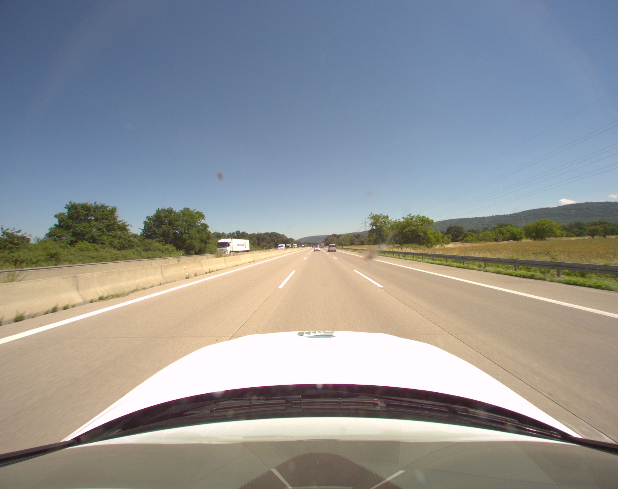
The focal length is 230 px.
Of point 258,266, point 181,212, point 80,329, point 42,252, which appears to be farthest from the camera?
point 181,212

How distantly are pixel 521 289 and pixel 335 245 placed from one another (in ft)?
169

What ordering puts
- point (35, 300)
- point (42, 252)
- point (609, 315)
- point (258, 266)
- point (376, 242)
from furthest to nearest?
point (376, 242) → point (42, 252) → point (258, 266) → point (35, 300) → point (609, 315)

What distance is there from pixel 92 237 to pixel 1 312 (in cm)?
4361

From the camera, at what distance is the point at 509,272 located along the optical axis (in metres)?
11.1

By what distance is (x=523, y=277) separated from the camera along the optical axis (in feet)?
33.3

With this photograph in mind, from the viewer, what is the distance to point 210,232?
66.4 m

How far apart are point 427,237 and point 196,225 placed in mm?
56134

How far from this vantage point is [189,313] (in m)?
5.34

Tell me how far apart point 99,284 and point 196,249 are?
56.3 metres

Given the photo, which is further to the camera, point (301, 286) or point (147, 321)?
point (301, 286)

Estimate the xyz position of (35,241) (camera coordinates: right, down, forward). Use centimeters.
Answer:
(-3606, -20, 3000)

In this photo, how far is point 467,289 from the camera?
757cm

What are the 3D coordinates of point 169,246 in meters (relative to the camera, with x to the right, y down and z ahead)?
(-32.50, 0.66, 52.10)

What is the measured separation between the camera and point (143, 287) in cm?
872

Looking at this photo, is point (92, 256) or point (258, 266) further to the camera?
point (92, 256)

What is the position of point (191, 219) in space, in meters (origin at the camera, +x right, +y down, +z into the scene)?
(-31.69, -6.10, 60.14)

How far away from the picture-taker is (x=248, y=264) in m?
20.0

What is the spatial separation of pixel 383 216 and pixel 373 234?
650 cm

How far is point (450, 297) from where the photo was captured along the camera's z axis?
6.56 metres

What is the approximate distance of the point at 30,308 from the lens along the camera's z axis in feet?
17.4

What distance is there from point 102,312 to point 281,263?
1562 centimetres

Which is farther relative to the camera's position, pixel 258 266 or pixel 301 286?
pixel 258 266
